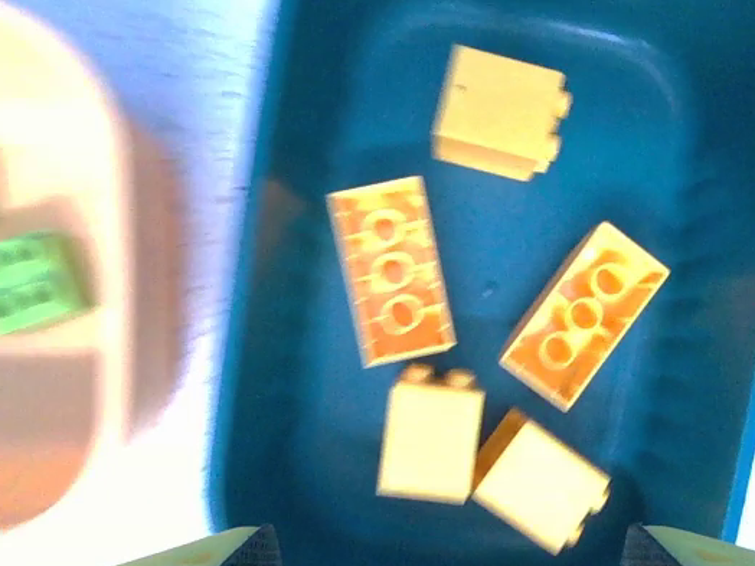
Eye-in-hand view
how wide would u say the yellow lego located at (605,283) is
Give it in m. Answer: 0.033 meters
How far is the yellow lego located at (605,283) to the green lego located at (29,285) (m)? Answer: 0.212 meters
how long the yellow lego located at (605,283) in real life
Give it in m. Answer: 0.066 meters
